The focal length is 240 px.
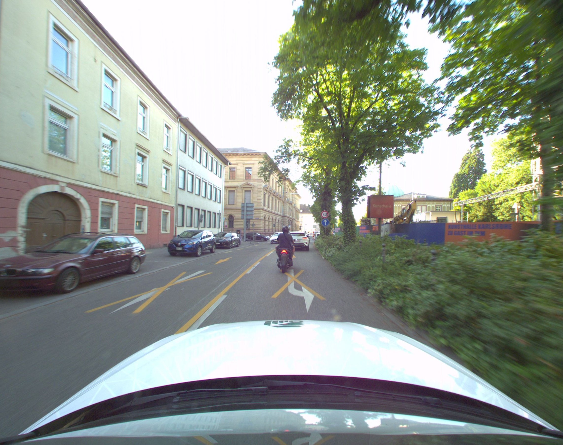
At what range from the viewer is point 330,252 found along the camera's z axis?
39.5 ft

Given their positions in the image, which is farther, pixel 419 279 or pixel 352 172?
pixel 352 172

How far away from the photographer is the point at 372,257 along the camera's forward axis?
8.24 m

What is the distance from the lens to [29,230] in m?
9.23

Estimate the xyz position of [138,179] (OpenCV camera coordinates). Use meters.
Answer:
(-9.99, -2.98, 16.86)

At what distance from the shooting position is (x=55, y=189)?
393 inches

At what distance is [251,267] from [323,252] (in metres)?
4.94

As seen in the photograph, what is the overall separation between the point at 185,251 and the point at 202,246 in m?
1.25

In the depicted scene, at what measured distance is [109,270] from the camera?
23.9 feet

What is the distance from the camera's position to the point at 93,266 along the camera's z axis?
21.9 feet

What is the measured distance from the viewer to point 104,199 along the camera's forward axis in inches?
503

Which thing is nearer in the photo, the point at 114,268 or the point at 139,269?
the point at 114,268

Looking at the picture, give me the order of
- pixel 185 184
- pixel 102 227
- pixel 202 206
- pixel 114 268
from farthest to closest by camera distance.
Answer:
pixel 202 206
pixel 185 184
pixel 102 227
pixel 114 268

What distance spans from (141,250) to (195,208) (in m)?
16.8

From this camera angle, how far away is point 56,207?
404 inches

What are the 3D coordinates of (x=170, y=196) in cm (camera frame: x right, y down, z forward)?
(-937, -212, 2018)

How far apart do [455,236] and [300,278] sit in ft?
31.4

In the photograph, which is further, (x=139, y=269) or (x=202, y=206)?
(x=202, y=206)

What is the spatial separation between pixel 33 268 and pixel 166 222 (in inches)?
593

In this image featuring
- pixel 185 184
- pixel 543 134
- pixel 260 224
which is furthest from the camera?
pixel 260 224

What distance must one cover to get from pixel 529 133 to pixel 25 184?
533 inches

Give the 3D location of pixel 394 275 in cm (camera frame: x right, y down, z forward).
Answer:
(273, 128, 577)

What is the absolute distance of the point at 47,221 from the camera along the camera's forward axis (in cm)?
992
